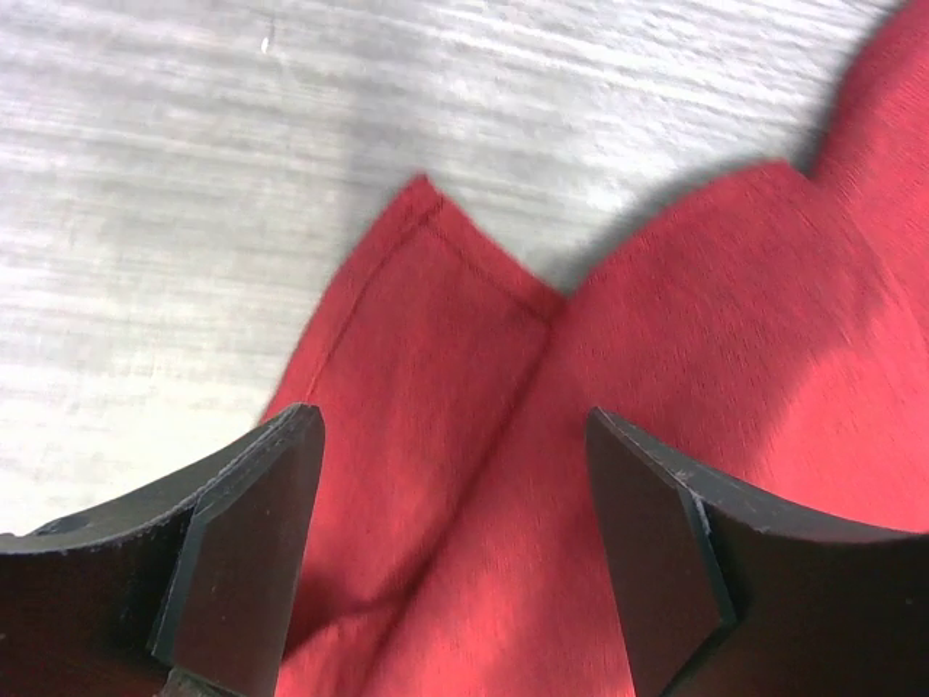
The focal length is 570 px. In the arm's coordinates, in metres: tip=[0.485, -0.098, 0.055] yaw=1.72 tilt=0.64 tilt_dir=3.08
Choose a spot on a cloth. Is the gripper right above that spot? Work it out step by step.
Cloth: at (752, 330)
Going straight down, the gripper lands at: (439, 387)
Offset right in the image ≈ 0.081 m
Offset up in the image ≈ 0.023 m
Image right, in the arm's axes = (cos(yaw), sin(yaw)) = (cos(1.72), sin(1.72)) = (-0.149, 0.989)
Image up, in the arm's axes = (-sin(yaw), cos(yaw)) = (-0.989, -0.149)
Move = offset right * image right + offset up * image up = 0.081 * (-0.149, 0.989) + 0.023 * (-0.989, -0.149) = (-0.035, 0.077) m
New position = tip + move = (0.485, -0.098) + (-0.035, 0.077) = (0.450, -0.021) m
Length of the move = sqrt((-0.035)^2 + 0.077^2) = 0.085 m
Lined up (within 0.02 m)? 0.085 >= 0.02, so no
